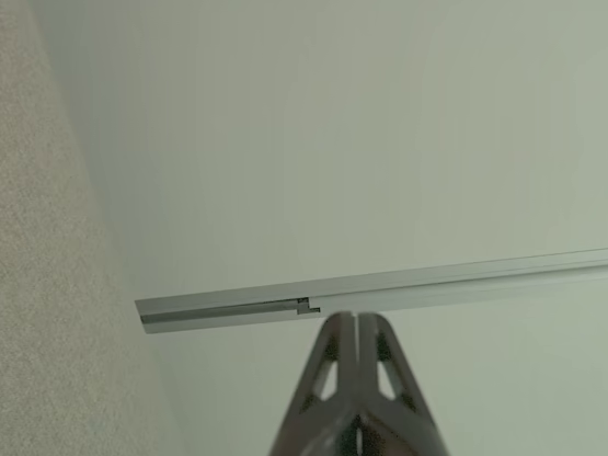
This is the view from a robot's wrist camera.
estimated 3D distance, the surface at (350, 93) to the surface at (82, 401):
39.9 cm
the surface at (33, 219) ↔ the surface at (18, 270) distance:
3.2 cm
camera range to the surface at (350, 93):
58.1 cm
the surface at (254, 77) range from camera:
58.2 cm
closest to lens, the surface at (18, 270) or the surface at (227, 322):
The surface at (18, 270)
